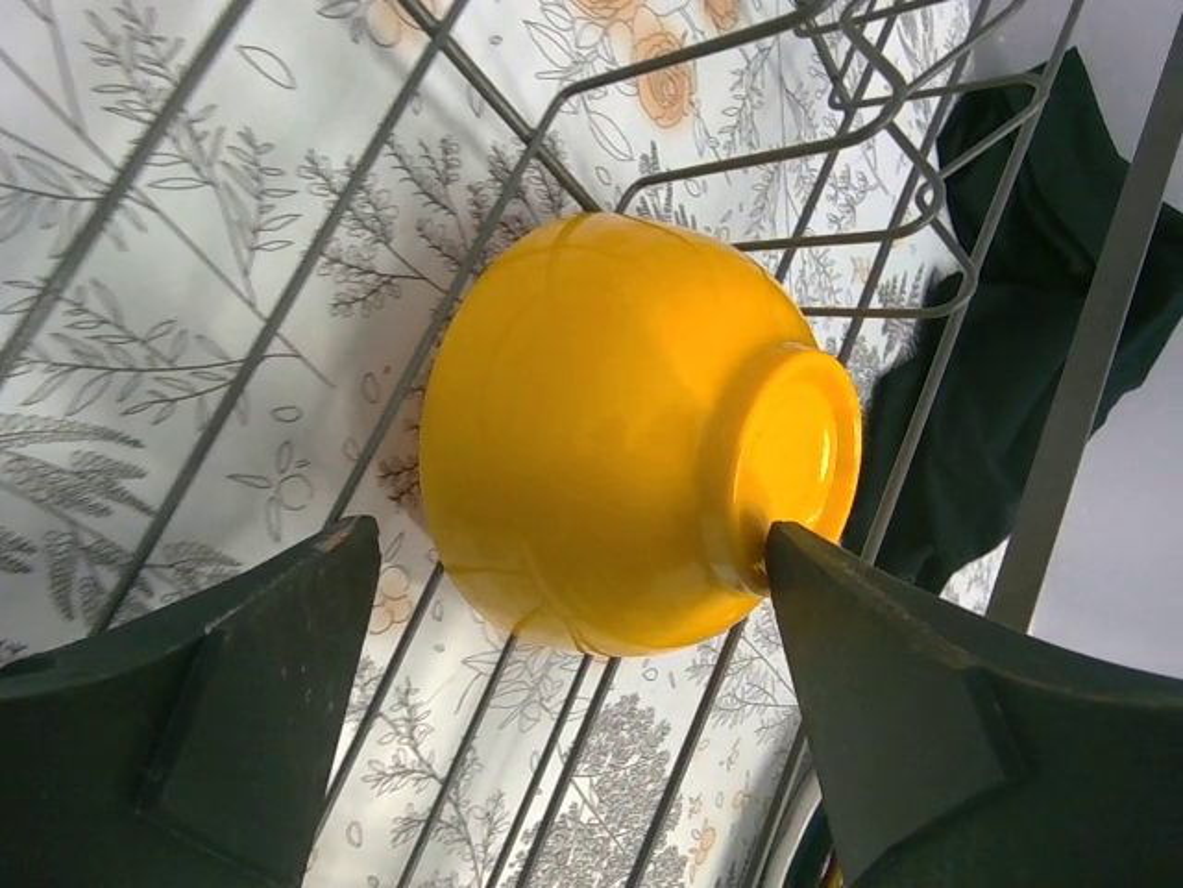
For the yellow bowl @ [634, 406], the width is 8.7 cm.
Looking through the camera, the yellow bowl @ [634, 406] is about 12.5 cm away.
